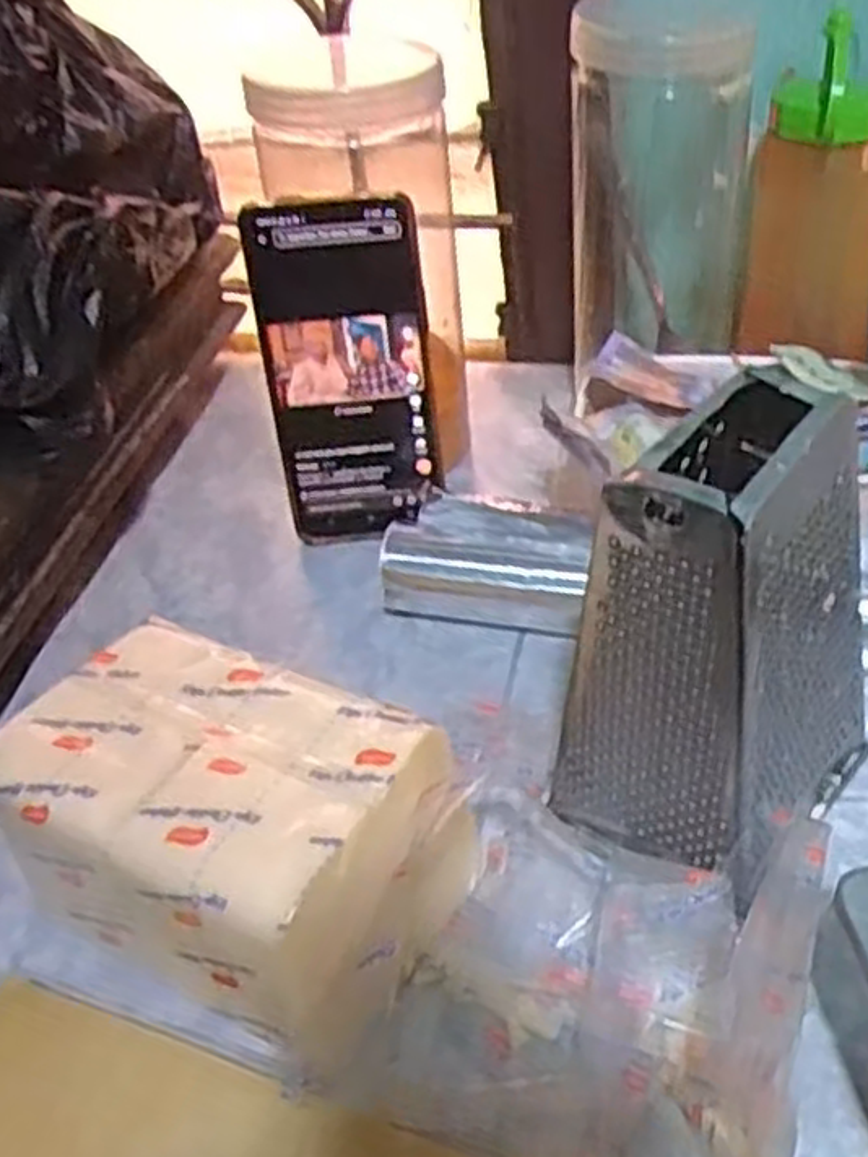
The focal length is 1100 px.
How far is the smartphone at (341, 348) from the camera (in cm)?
52.3
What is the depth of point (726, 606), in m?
0.34
